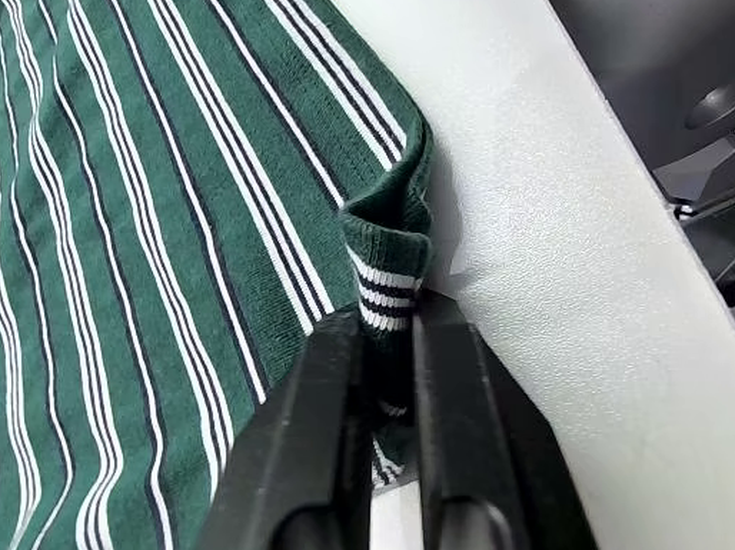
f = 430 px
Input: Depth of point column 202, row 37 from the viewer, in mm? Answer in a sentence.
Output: In camera coordinates, point column 202, row 37 has a depth of 156 mm.
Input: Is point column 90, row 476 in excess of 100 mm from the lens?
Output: Yes
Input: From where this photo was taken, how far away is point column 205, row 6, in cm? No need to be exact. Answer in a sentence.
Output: The camera is separated from point column 205, row 6 by 16 cm.
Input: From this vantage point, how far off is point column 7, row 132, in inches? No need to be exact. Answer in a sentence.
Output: The camera is separated from point column 7, row 132 by 9 in.
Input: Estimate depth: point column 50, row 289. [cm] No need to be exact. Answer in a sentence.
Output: From the viewpoint of this photo, point column 50, row 289 is 17 cm away.
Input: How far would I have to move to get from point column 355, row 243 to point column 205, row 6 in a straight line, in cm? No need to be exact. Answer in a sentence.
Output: Point column 355, row 243 and point column 205, row 6 sit about 13 cm from each other.
